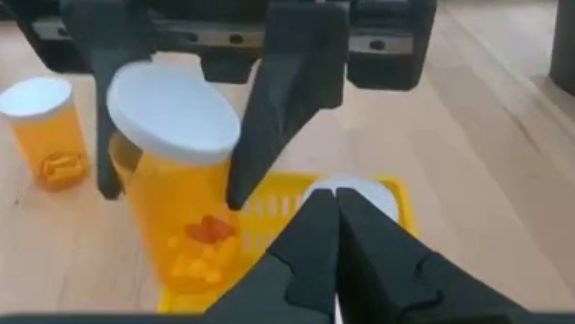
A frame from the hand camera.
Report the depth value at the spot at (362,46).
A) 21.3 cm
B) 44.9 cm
A
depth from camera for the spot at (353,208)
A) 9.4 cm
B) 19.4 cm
A
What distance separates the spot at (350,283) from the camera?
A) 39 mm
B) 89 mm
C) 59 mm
B
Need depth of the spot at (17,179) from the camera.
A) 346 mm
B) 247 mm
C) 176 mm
A
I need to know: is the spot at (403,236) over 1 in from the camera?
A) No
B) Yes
B
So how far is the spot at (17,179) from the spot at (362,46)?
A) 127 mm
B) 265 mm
B
